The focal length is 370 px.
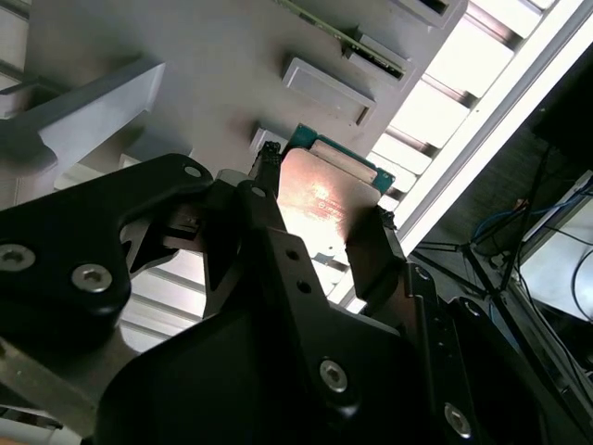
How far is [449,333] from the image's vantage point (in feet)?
0.29

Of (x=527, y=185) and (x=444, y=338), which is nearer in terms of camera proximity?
(x=444, y=338)

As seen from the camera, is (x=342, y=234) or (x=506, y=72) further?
(x=506, y=72)

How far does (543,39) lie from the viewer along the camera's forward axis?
0.715 ft

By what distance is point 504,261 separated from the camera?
1289mm

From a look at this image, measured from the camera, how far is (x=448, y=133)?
251mm

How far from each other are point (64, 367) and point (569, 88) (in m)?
1.32

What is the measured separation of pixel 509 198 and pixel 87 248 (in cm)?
138.3

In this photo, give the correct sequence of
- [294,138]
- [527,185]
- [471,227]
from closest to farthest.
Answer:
[294,138], [527,185], [471,227]

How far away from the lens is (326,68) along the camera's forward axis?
0.22m

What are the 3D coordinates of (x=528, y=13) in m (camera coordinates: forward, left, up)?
(0.211, -0.136, 0.120)

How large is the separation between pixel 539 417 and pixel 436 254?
126.7cm

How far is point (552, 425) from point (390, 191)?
0.689 ft

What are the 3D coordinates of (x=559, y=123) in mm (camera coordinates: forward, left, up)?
(1017, -740, 271)

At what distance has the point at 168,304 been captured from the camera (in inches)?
13.54

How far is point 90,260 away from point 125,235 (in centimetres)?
1.9

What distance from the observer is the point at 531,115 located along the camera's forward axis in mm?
1065

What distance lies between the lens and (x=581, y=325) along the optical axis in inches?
58.91

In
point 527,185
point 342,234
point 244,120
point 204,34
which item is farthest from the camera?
point 527,185

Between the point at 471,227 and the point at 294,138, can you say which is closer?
the point at 294,138

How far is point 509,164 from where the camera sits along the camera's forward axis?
1.16m

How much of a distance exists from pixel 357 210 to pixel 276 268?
0.260ft

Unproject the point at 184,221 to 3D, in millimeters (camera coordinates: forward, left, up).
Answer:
(107, 32, 0)
